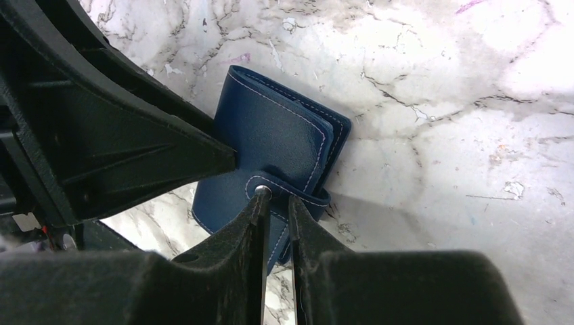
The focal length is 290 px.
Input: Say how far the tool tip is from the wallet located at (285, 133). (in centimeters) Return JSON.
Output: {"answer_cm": 3.4}
